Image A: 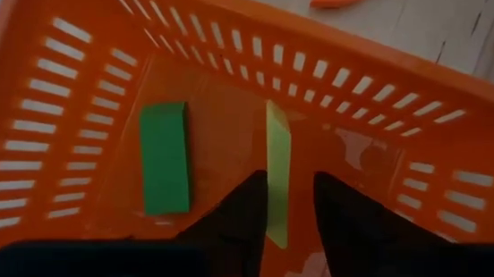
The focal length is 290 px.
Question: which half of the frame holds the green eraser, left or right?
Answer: Left.

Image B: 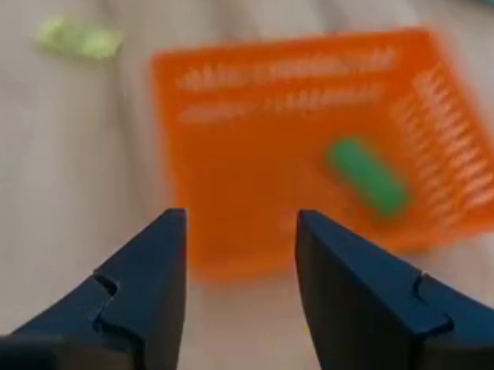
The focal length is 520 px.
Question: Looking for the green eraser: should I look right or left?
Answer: Right.

